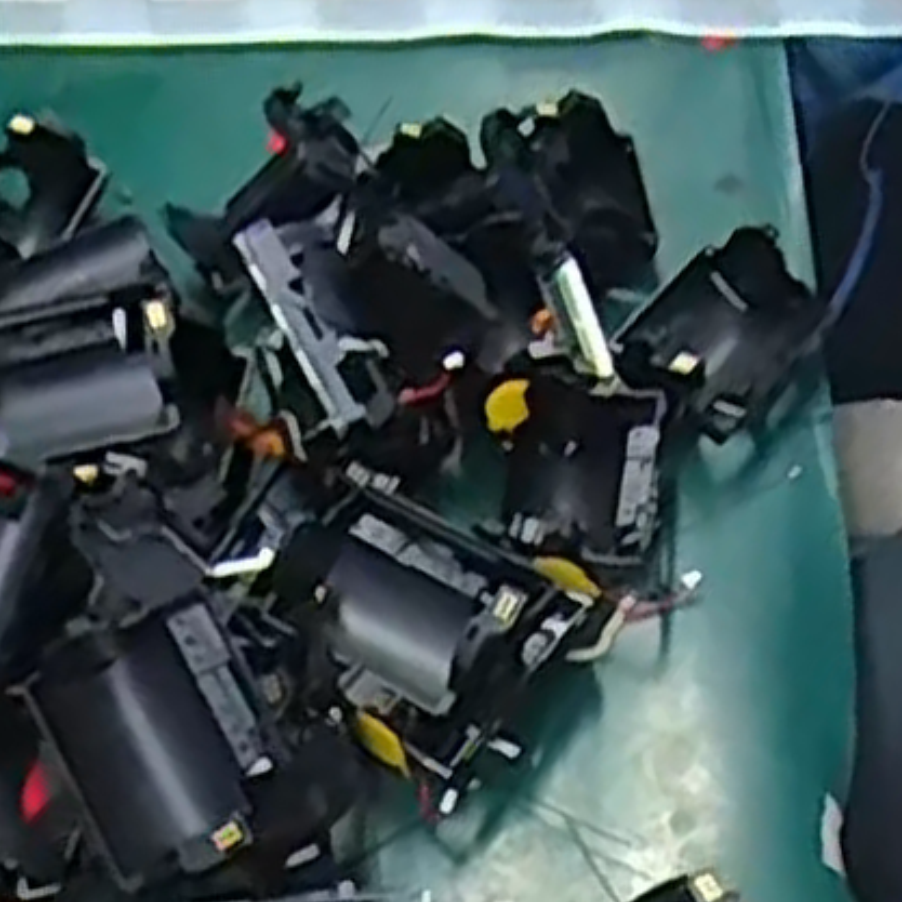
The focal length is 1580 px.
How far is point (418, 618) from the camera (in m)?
0.45
